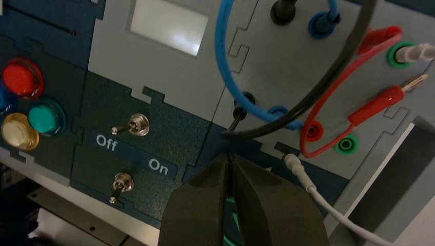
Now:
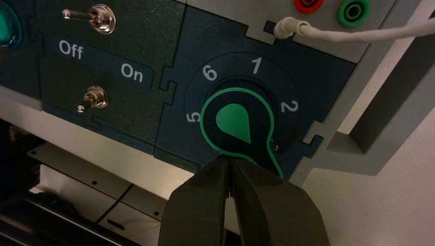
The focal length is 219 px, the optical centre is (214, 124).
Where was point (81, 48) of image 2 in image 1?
[115, 142]
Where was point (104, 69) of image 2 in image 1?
[133, 161]
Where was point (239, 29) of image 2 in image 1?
[254, 145]
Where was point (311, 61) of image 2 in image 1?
[312, 174]
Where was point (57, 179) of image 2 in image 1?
[55, 223]
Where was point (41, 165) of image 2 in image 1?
[40, 209]
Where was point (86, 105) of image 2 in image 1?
[117, 194]
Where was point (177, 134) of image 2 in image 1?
hidden
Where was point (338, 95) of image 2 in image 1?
[334, 201]
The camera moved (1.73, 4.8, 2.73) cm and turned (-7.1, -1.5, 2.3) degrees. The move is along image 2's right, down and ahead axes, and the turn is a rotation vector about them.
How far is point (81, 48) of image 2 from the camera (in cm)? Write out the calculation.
In image 1: (115, 142)
Lens distortion: small
Corrected for the turn = (115, 142) rotated by (7.1, 1.5, -2.3) degrees = (122, 119)
Parallax in y = 119 − 48 = 71 px
Pixels from centre = 119 − 124 = -5 px
Depth = (focal length × move down − pixels from centre × move ahead) / parallax = (219 × 4.8 − (-5) × 2.73) / 71 = (1051.2 − (-13.65)) / 71 = 1064.85 / 71 = 15.0 cm
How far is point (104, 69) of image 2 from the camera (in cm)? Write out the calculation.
In image 1: (133, 161)
Lens distortion: small
Corrected for the turn = (133, 161) rotated by (7.1, 1.5, -2.3) degrees = (141, 136)
Parallax in y = 136 − 69 = 67 px
Pixels from centre = 136 − 124 = 12 px
Depth = (focal length × move down − pixels from centre × move ahead) / parallax = (219 × 4.8 − 12 × 2.73) / 67 = (1051.2 − 32.76) / 67 = 1018.44 / 67 = 15.2 cm
